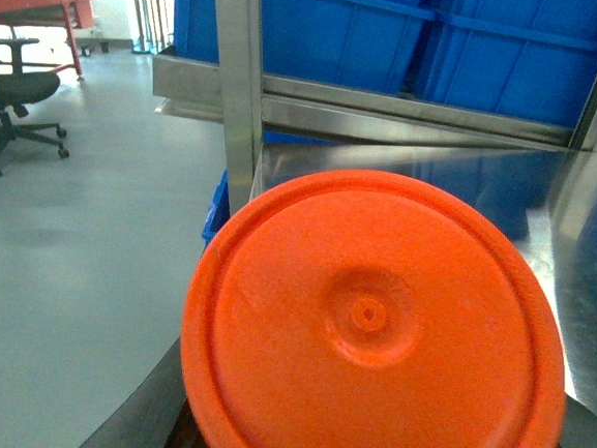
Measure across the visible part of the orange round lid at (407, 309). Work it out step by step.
Physical span ≈ 5.6 cm
Endpoints: (185, 309), (549, 309)
Span in the image = 549 − 185 = 364 px
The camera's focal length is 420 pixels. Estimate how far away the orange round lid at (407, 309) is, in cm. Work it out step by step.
Depth = focal length × physical span / span in the image = 420 × 5.6 / 364 = 6.5 cm
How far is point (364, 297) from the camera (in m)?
0.065
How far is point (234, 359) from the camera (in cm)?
6.3
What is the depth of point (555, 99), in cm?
77.0
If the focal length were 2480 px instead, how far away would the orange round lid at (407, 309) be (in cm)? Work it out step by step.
Depth = focal length × physical span / span in the image = 2480 × 5.6 / 364 = 38.2 cm
